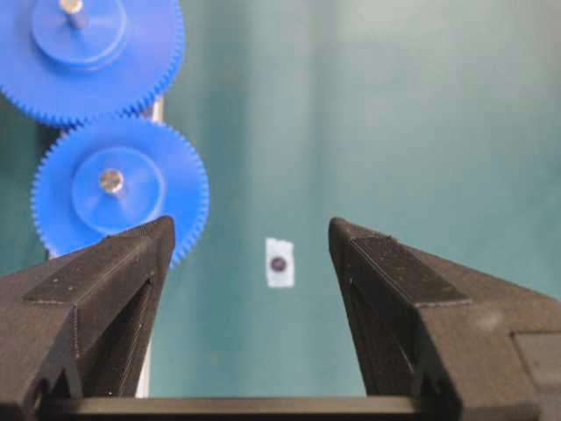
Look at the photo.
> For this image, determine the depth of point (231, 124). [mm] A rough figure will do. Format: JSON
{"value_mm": 393}
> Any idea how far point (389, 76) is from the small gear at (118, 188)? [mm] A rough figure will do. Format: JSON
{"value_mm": 225}
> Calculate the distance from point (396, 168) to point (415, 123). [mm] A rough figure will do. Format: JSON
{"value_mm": 41}
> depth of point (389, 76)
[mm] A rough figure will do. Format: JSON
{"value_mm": 417}
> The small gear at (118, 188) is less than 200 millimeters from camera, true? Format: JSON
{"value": false}
